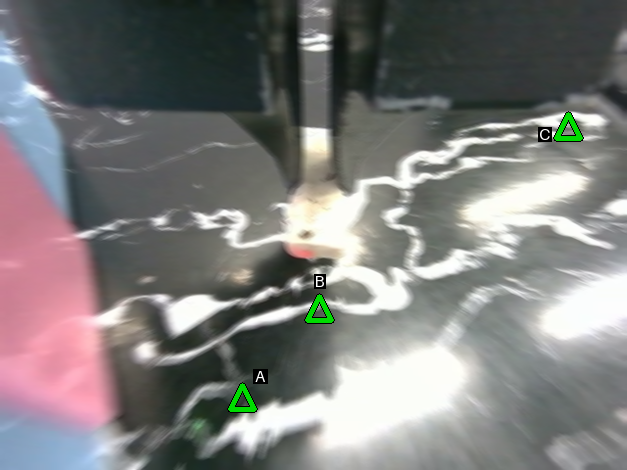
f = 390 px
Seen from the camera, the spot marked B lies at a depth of 150 millimetres.
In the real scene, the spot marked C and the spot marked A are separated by 235 millimetres, point to point.
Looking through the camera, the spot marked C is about 227 millimetres away.
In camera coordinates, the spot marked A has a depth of 130 millimetres.
